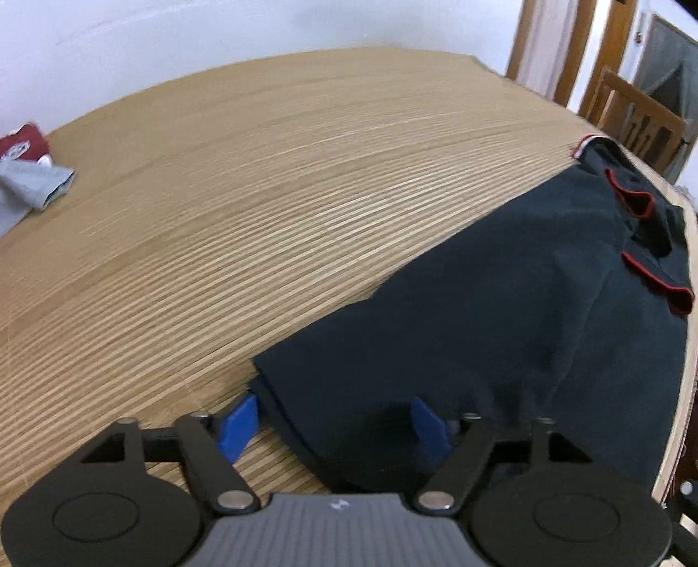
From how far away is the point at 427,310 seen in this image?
0.651ft

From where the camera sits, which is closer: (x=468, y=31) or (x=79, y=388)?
(x=79, y=388)

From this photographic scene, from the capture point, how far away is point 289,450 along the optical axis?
14.3 centimetres

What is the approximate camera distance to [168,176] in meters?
0.303

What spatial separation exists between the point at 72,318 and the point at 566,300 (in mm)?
354

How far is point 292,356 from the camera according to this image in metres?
0.166

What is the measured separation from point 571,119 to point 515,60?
77.0cm

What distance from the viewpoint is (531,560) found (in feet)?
0.120

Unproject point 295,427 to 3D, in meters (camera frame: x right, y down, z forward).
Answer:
(-0.024, 0.065, 0.145)

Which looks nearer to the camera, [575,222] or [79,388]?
[79,388]

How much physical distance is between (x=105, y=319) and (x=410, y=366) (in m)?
0.199

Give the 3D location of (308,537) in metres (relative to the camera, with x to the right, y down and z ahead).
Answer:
(-0.007, 0.043, 0.047)

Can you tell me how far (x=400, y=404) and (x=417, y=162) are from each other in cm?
26.8

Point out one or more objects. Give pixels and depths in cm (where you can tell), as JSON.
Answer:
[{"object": "dark navy garment", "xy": [502, 289], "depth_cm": 21.7}, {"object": "wooden chair", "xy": [636, 124]}, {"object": "bamboo mat", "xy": [250, 197], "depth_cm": 28.1}]

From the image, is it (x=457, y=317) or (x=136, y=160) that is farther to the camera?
(x=136, y=160)

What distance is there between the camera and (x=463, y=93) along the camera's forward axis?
56.6 centimetres

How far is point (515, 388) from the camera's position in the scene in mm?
170

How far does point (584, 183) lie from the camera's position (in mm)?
360
